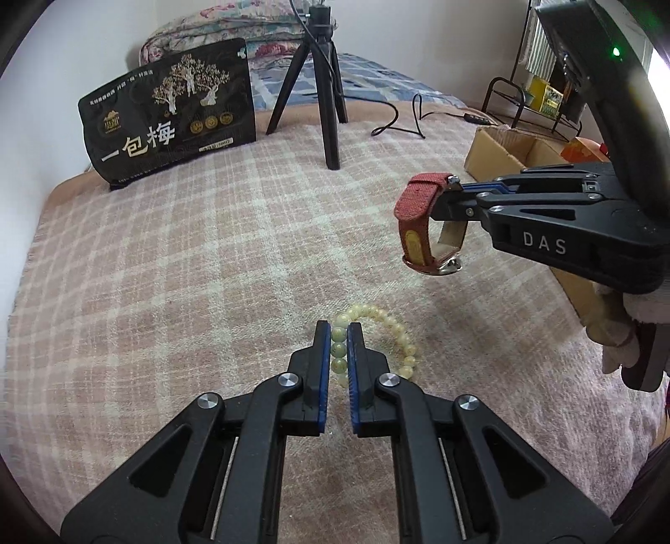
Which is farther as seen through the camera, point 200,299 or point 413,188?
point 200,299

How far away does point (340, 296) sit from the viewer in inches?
6.76

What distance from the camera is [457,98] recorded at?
584mm

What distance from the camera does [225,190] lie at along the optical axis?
233 mm

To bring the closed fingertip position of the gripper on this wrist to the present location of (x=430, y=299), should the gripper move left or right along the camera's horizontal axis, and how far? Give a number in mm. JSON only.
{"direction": "right", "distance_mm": 66}

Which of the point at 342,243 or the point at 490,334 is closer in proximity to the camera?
the point at 490,334

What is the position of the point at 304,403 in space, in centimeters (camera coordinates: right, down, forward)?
(-1.0, 4.4, 7.3)

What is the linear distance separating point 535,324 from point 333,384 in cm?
16.7

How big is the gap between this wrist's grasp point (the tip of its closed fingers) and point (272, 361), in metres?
0.045

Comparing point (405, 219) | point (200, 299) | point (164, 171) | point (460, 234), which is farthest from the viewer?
point (164, 171)

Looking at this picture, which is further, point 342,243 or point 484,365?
point 342,243

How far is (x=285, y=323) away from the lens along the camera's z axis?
15.7 centimetres

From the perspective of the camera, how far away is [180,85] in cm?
20.3

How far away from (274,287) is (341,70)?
33.45 inches

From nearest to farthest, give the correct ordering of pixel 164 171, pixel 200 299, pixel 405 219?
pixel 405 219, pixel 200 299, pixel 164 171

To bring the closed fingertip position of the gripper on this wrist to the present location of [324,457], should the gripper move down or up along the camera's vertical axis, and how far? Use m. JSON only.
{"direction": "down", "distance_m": 0.069}

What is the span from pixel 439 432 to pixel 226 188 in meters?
0.258

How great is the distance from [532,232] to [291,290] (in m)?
0.145

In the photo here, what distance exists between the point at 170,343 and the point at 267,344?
0.069 meters

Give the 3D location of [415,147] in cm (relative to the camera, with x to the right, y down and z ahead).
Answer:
(10.6, -15.6, 31.1)

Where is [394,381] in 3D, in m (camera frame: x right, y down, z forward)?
(0.019, 0.039, 0.078)

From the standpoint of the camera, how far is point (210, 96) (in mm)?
231

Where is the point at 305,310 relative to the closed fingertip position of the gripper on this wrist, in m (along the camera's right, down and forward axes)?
(-0.020, -0.005, 0.034)

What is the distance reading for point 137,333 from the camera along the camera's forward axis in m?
0.138

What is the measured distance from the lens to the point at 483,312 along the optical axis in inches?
6.58

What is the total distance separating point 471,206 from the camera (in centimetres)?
12.1

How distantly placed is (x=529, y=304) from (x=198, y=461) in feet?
0.773
